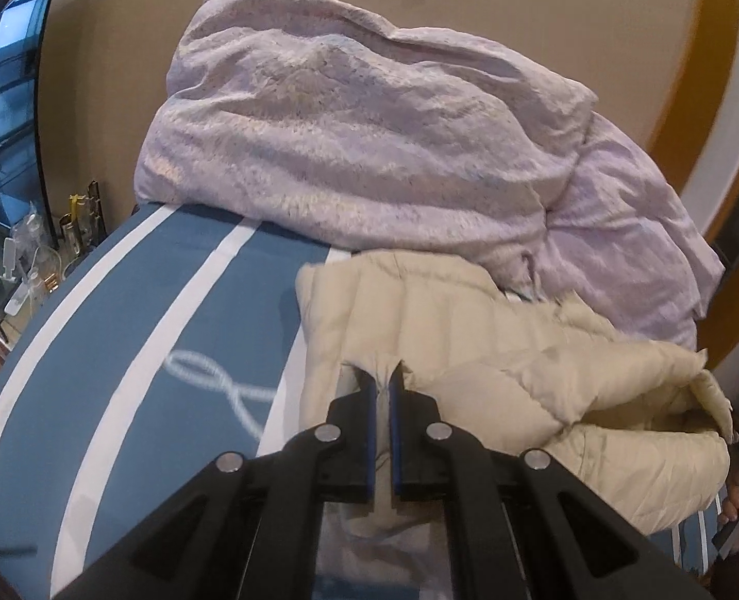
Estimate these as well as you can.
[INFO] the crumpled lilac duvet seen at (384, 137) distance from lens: 355 millimetres.
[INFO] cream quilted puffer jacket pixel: (487, 369)
